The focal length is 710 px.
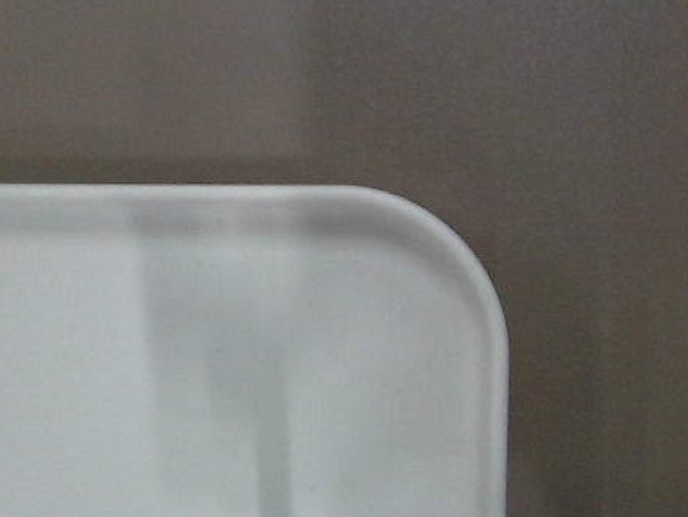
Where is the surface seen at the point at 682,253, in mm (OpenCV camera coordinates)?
(69, -1, 142)

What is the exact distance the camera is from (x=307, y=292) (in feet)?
0.523

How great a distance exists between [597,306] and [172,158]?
0.333ft

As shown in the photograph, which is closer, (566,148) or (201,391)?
(566,148)

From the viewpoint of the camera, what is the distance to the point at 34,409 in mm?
179

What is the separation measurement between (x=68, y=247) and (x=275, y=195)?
54 millimetres

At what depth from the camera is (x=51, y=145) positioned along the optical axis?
0.578 ft

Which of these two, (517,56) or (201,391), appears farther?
(201,391)

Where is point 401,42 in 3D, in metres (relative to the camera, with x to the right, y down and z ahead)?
(0.012, -0.047, 0.152)

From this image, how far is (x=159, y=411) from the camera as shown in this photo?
0.562 feet

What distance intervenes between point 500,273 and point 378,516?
0.061 metres

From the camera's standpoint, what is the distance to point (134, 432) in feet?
0.569

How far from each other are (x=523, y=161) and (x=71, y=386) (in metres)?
0.118

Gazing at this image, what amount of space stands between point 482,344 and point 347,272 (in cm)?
3.3

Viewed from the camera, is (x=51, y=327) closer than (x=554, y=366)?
No

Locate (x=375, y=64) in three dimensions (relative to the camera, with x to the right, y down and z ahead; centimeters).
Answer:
(0.7, -4.2, 15.4)

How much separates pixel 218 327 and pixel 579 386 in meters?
0.081

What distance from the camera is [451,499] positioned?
156 mm

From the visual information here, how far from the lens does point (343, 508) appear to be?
16.3cm

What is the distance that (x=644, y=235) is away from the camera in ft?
0.471

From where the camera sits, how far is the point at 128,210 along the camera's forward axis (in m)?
0.167
